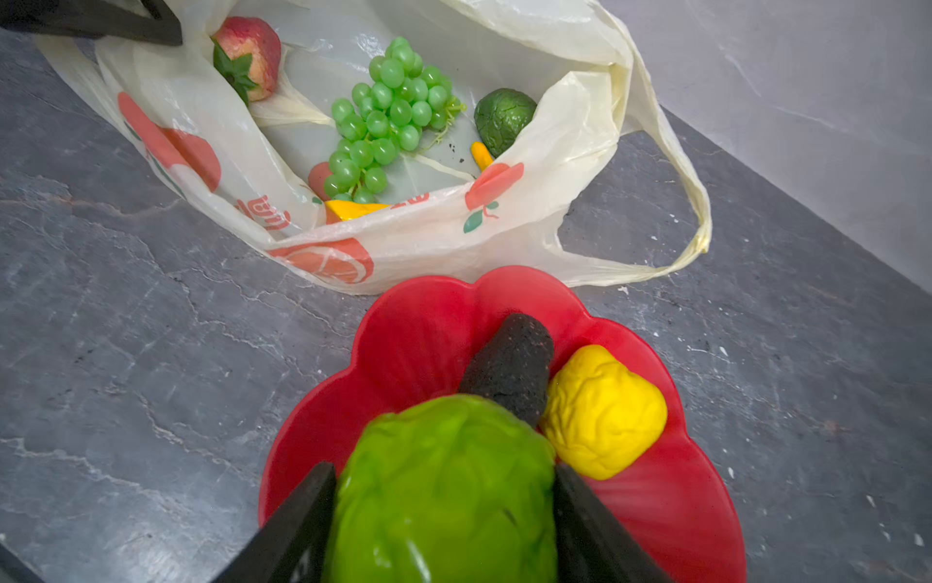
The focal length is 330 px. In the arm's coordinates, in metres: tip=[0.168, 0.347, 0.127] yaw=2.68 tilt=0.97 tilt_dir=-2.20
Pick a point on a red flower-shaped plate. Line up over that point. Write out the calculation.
Red flower-shaped plate: pixel (419, 333)
Going straight down, the gripper lands at: (394, 476)
Offset right in the image ≈ 0.007 m
Offset up in the image ≈ 0.076 m
Image right, in the arm's axes = (cos(yaw), sin(yaw)) = (cos(2.68), sin(2.68)) = (-0.895, 0.445)
Image up, in the arm's axes = (-sin(yaw), cos(yaw)) = (-0.445, -0.895)
Move = offset right × image right + offset up × image up = 0.007 × (-0.895, 0.445) + 0.076 × (-0.445, -0.895) = (-0.040, -0.065) m
Goal = tip + move = (0.168, 0.347) + (-0.040, -0.065) = (0.128, 0.282) m
Distance to move = √((-0.040)² + (-0.065)²) = 0.076 m
Lined up to begin with (within 0.02 m)? 0.076 ≥ 0.02, so no
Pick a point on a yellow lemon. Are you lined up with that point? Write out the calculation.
Yellow lemon: pixel (602, 411)
Going straight down, the gripper lands at: (394, 476)
Offset right in the image ≈ 0.103 m
Offset up in the image ≈ 0.029 m
Image right, in the arm's axes = (cos(yaw), sin(yaw)) = (cos(2.68), sin(2.68)) = (-0.895, 0.445)
Image up, in the arm's axes = (-sin(yaw), cos(yaw)) = (-0.445, -0.895)
Move = offset right × image right + offset up × image up = 0.103 × (-0.895, 0.445) + 0.029 × (-0.445, -0.895) = (-0.105, 0.020) m
Goal = tip + move = (0.168, 0.347) + (-0.105, 0.020) = (0.063, 0.367) m
Distance to move = √((-0.105)² + 0.020²) = 0.107 m
Lined up (within 0.02 m)? 0.107 ≥ 0.02, so no
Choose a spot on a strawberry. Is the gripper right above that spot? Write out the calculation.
Strawberry: pixel (249, 55)
Going straight down, the gripper lands at: (394, 476)
Offset right in the image ≈ -0.129 m
Offset up in the image ≈ 0.254 m
Image right, in the arm's axes = (cos(yaw), sin(yaw)) = (cos(2.68), sin(2.68)) = (-0.895, 0.445)
Image up, in the arm's axes = (-sin(yaw), cos(yaw)) = (-0.445, -0.895)
Move = offset right × image right + offset up × image up = -0.129 × (-0.895, 0.445) + 0.254 × (-0.445, -0.895) = (0.002, -0.285) m
Goal = tip + move = (0.168, 0.347) + (0.002, -0.285) = (0.170, 0.062) m
Distance to move = √(0.002² + (-0.285)²) = 0.285 m
Lined up (within 0.02 m)? 0.285 ≥ 0.02, so no
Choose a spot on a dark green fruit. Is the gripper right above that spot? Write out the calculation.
Dark green fruit: pixel (504, 120)
Going straight down, the gripper lands at: (394, 476)
Offset right in the image ≈ 0.081 m
Offset up in the image ≈ 0.280 m
Image right, in the arm's axes = (cos(yaw), sin(yaw)) = (cos(2.68), sin(2.68)) = (-0.895, 0.445)
Image up, in the arm's axes = (-sin(yaw), cos(yaw)) = (-0.445, -0.895)
Move = offset right × image right + offset up × image up = 0.081 × (-0.895, 0.445) + 0.280 × (-0.445, -0.895) = (-0.197, -0.215) m
Goal = tip + move = (0.168, 0.347) + (-0.197, -0.215) = (-0.029, 0.132) m
Distance to move = √((-0.197)² + (-0.215)²) = 0.292 m
Lined up (within 0.02 m)? 0.292 ≥ 0.02, so no
